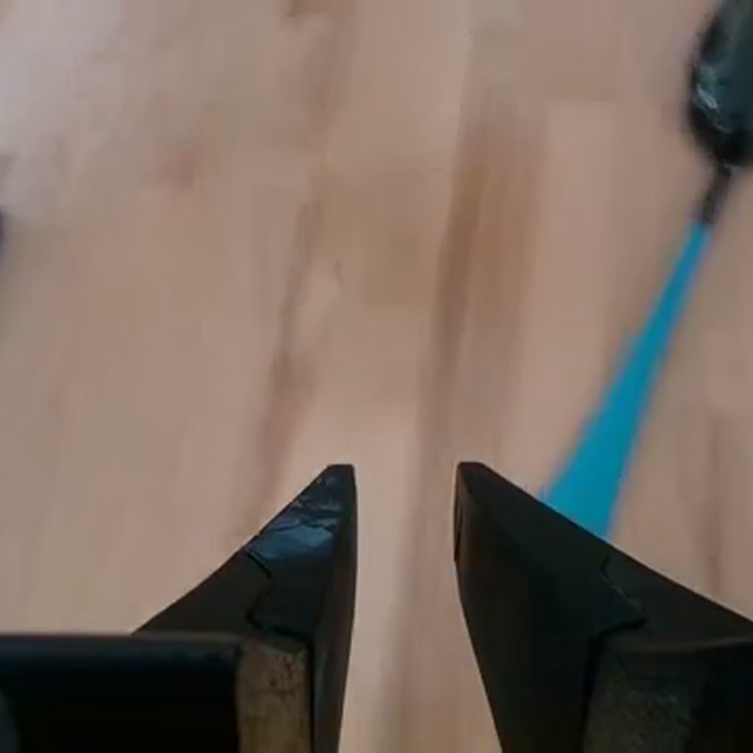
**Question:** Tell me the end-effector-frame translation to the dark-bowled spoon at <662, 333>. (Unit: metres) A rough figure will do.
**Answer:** 0.08 meters right, 0.01 meters up and 0.07 meters forward in the hand's frame.

